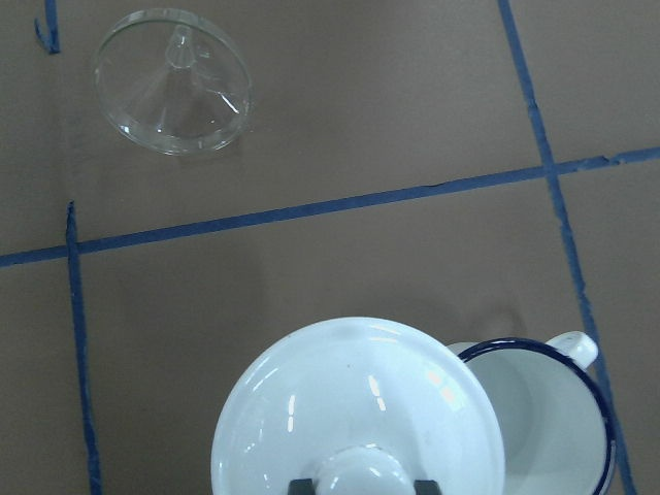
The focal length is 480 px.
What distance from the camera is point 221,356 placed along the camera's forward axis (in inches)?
14.43

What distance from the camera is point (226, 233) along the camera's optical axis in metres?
0.381

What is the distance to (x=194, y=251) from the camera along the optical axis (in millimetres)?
379

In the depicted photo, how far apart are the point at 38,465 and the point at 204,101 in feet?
1.014

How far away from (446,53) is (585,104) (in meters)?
0.123

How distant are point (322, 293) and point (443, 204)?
0.120 meters

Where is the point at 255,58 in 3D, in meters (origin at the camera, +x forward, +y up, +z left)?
(0.404, 0.162, 0.063)

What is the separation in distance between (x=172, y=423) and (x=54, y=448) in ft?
0.297

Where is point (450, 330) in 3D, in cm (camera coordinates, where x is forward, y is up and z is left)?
(36.7, -6.2, -9.2)

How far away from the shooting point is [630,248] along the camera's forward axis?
37.6 centimetres

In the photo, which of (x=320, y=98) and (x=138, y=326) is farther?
(x=320, y=98)

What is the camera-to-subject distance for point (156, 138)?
1.291ft

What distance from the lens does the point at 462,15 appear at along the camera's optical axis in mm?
409

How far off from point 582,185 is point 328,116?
0.212 meters

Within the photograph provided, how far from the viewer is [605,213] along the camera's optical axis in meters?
0.380

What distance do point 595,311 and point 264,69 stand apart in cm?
32.9

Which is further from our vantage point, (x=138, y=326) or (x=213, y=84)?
(x=213, y=84)

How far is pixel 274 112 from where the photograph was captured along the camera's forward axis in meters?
0.397

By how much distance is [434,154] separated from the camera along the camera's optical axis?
0.390 m

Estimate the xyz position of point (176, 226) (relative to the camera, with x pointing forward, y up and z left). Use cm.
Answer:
(38.2, 1.9, 12.2)
